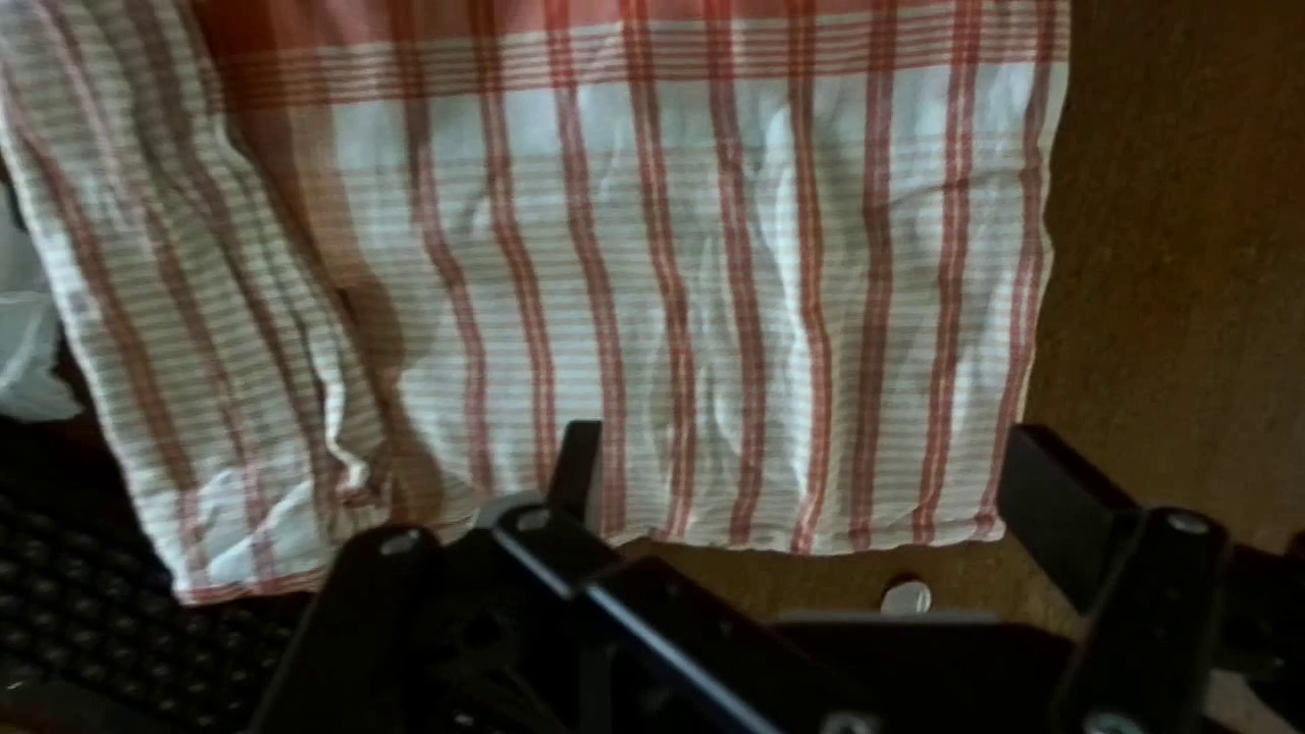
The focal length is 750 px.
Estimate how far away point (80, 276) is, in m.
0.276
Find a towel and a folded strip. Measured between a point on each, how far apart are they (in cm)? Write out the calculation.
Towel: at (693, 274), depth ~ 29.4 cm
Folded strip: at (194, 336), depth ~ 30.0 cm
Offset in the image plane ~ 20.1 cm
Depth offset = 30.0 - 29.4 = 0.6 cm
Distance = sqrt(offset in the image plane**2 + depth offset**2) = sqrt(20.1**2 + 0.6**2) = 20.1 cm
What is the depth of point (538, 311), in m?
0.303
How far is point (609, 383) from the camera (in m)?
0.308
